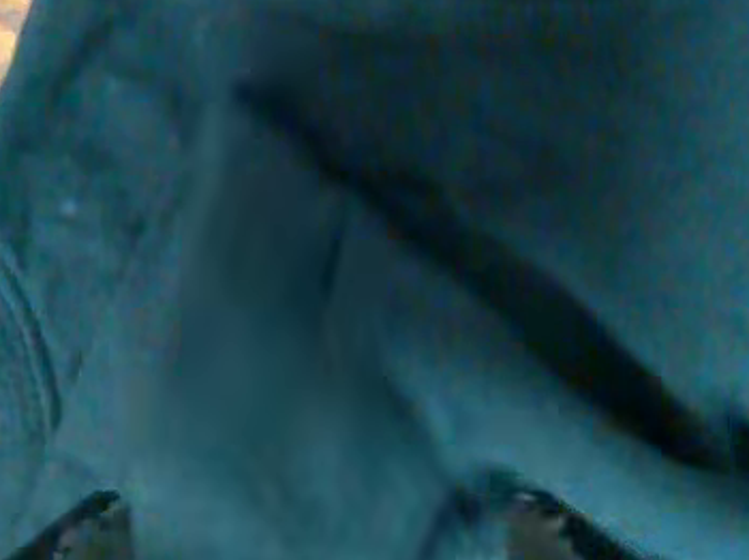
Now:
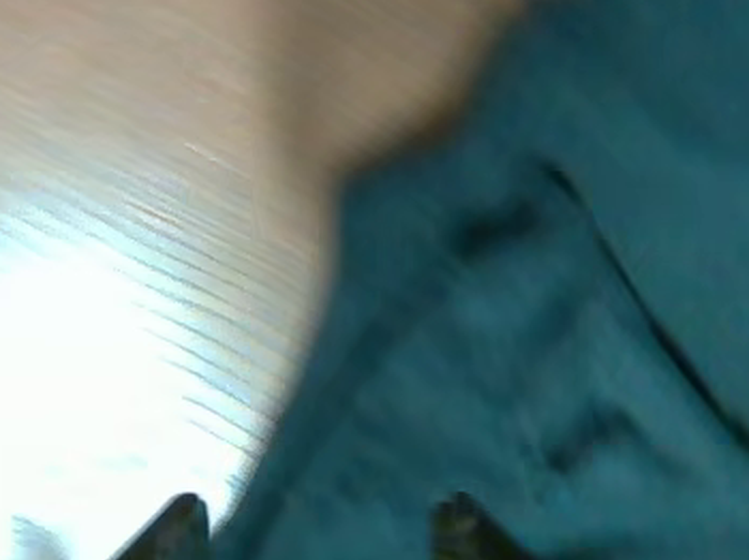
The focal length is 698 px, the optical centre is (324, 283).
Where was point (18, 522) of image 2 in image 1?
out of view
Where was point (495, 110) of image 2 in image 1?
[250, 316]
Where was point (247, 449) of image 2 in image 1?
out of view
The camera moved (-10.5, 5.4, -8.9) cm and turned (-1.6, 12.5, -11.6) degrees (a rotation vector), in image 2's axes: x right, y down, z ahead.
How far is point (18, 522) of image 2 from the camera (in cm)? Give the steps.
Match in image 1: out of view, so can't triangulate
Depth by eye: about 23.5 cm
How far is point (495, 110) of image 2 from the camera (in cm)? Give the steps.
Match in image 1: (250, 316)
Lens distortion: small
Without the rotation = (250, 316) rotated by (1.6, -12.5, 11.6) degrees = (87, 265)
Parallax in x = 87 - 495 = -408 px
Pixels from centre = 87 - 324 = -237 px
Depth = (focal length * move right - pixels from centre * move ahead) / parallax = (698 * (-10.5) - (-237) * (-8.9)) / (-408) = (-7329 - 2109.3) / (-408) = -9438.3 / (-408) = 23.1 cm
